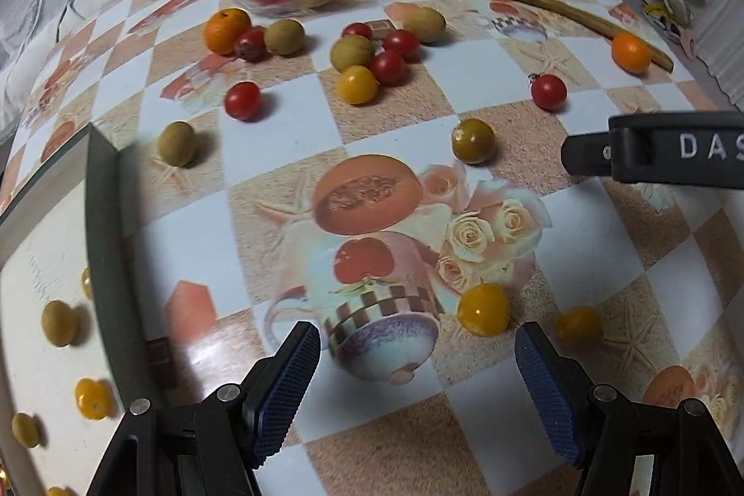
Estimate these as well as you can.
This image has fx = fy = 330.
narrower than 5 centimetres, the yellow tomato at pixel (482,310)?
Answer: Yes.
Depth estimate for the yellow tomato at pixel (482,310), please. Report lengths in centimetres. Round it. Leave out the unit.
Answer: 13
